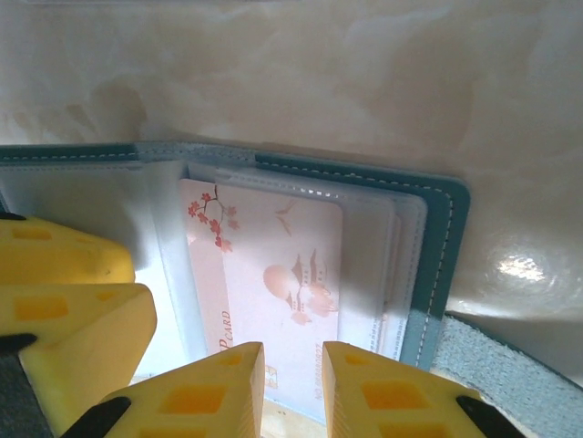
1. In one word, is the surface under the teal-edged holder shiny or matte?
Shiny
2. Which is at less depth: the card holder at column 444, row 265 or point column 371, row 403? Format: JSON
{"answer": "point column 371, row 403"}
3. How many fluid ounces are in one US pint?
There are 16 fluid ounces in one US pint.
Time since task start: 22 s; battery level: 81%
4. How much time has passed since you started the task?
It has been 22 seconds since the task started.
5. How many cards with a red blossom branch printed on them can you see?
There is one card with a red blossom branch on it.
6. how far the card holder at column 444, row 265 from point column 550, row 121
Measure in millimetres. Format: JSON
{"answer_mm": 41}
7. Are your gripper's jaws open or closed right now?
The jaws are open, with a gap between the two yellow fingertips.
